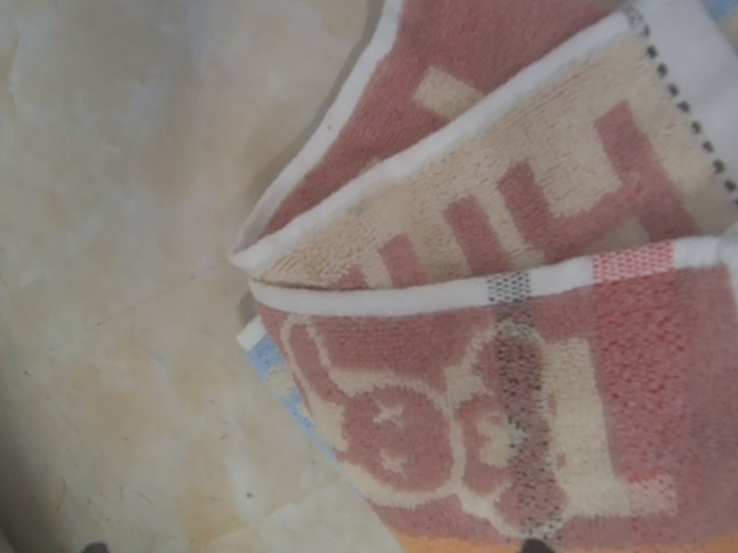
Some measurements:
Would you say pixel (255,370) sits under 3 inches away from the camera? no
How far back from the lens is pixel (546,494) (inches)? 5.2
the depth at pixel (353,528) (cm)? 17.2
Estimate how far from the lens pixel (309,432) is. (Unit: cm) 16.2
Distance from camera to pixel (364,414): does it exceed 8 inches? no
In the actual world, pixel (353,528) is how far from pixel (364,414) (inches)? 2.4
